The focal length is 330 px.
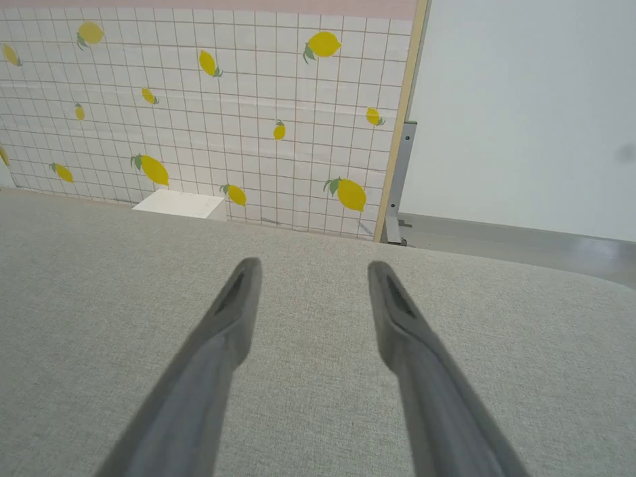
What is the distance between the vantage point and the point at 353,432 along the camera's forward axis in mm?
222

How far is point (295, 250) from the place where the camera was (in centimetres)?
40.4

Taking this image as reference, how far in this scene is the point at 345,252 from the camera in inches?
16.18

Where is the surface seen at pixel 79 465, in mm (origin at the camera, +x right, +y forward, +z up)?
(-142, 188, -136)

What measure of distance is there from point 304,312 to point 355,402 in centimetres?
9.3

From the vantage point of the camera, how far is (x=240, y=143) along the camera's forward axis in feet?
2.94

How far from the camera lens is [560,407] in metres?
0.26

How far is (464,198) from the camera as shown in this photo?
108.2 cm

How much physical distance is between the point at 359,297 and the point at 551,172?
3.150 ft

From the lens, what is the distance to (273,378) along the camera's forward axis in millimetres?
249

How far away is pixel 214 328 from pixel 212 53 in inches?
34.51

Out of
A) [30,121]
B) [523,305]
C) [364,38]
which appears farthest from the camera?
[30,121]

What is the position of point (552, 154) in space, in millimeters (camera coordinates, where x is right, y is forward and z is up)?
(670, 976, 239)

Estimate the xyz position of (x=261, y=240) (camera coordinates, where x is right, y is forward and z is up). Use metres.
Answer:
(-0.071, 0.415, -0.003)

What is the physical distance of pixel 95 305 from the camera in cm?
29.5

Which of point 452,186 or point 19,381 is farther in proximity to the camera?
point 452,186

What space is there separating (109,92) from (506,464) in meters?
1.10

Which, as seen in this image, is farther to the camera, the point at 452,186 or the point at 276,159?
the point at 452,186

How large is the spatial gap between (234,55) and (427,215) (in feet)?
2.46

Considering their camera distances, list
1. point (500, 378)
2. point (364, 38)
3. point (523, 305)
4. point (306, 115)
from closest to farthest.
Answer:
1. point (500, 378)
2. point (523, 305)
3. point (364, 38)
4. point (306, 115)

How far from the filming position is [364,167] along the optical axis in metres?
0.88

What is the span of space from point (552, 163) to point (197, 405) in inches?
46.66

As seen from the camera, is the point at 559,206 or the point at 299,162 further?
the point at 559,206
